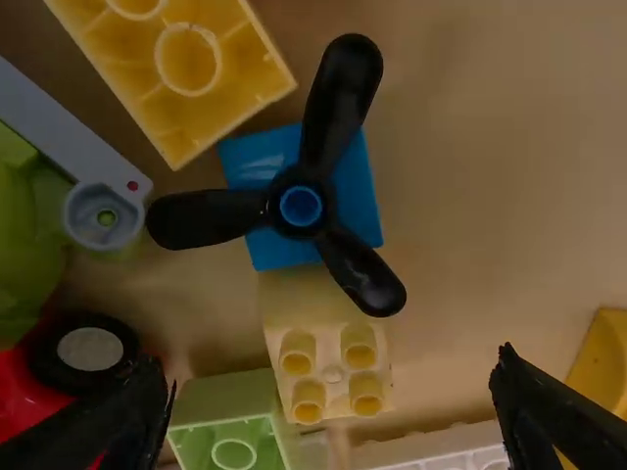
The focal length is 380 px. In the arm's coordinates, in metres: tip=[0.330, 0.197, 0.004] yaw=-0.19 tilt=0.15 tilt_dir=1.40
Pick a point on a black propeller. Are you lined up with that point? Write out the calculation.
Black propeller: at (276, 206)
Where the gripper would land: (323, 356)
Offset right in the picture ~ -0.009 m
Offset up in the picture ~ 0.043 m
Picture right, in the arm's axes = (cos(yaw), sin(yaw)) = (cos(-0.19), sin(-0.19)) = (0.982, -0.189)
Picture up, in the arm's axes = (-sin(yaw), cos(yaw)) = (0.189, 0.982)
Move = offset right * picture right + offset up * picture up = -0.009 * (0.982, -0.189) + 0.043 * (0.189, 0.982) = (-0.001, 0.044) m
Goal = tip + move = (0.330, 0.197) + (-0.001, 0.044) = (0.329, 0.241) m
Distance to move = sqrt((-0.001)**2 + 0.044**2) = 0.044 m
Lined up (within 0.02 m)? 0.044 >= 0.02, so no
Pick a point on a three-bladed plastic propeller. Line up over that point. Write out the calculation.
Three-bladed plastic propeller: at (338, 109)
Where the gripper would land: (323, 356)
Offset right in the picture ~ 0.004 m
Offset up in the picture ~ 0.063 m
Picture right, in the arm's axes = (cos(yaw), sin(yaw)) = (cos(-0.19), sin(-0.19)) = (0.982, -0.189)
Picture up, in the arm's axes = (-sin(yaw), cos(yaw)) = (0.189, 0.982)
Move = offset right * picture right + offset up * picture up = 0.004 * (0.982, -0.189) + 0.063 * (0.189, 0.982) = (0.016, 0.061) m
Goal = tip + move = (0.330, 0.197) + (0.016, 0.061) = (0.346, 0.258) m
Distance to move = sqrt(0.016**2 + 0.061**2) = 0.063 m
Lined up already (within 0.02 m)? 0.063 >= 0.02, so no
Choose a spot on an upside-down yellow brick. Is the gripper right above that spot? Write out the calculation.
Upside-down yellow brick: at (137, 64)
Where the gripper would land: (323, 356)
Offset right in the picture ~ -0.038 m
Offset up in the picture ~ 0.073 m
Picture right, in the arm's axes = (cos(yaw), sin(yaw)) = (cos(-0.19), sin(-0.19)) = (0.982, -0.189)
Picture up, in the arm's axes = (-sin(yaw), cos(yaw)) = (0.189, 0.982)
Move = offset right * picture right + offset up * picture up = -0.038 * (0.982, -0.189) + 0.073 * (0.189, 0.982) = (-0.024, 0.079) m
Goal = tip + move = (0.330, 0.197) + (-0.024, 0.079) = (0.306, 0.276) m
Distance to move = sqrt((-0.024)**2 + 0.079**2) = 0.083 m
Lined up (within 0.02 m)? 0.083 >= 0.02, so no
